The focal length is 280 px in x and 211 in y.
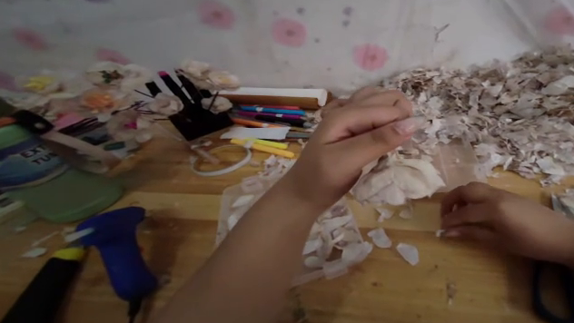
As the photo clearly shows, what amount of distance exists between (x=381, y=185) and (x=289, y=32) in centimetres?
54.4

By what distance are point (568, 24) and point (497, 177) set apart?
36.9 centimetres

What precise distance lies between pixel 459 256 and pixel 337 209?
0.504 ft

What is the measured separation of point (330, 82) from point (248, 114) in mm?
197

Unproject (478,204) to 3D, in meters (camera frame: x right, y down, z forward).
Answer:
(0.183, 0.062, 0.258)

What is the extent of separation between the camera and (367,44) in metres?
0.503

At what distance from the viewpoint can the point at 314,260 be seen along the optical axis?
35.0 cm

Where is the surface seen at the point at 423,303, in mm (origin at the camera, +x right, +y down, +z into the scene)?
(125, 170, 279)

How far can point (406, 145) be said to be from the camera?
17.41 inches

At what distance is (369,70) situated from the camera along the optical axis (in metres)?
0.552

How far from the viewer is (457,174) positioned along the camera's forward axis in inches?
14.49

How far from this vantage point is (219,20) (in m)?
0.594

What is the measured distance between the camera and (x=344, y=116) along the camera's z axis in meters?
0.165

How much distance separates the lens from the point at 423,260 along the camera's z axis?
0.305 meters

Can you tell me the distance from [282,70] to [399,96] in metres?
0.527

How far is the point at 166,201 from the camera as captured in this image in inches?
20.56

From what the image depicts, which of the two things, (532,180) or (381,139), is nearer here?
(381,139)

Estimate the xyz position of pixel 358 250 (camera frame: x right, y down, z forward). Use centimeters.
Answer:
(7.9, 12.5, 33.7)

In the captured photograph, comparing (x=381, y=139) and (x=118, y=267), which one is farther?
(x=118, y=267)

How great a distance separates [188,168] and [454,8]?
22.96 inches
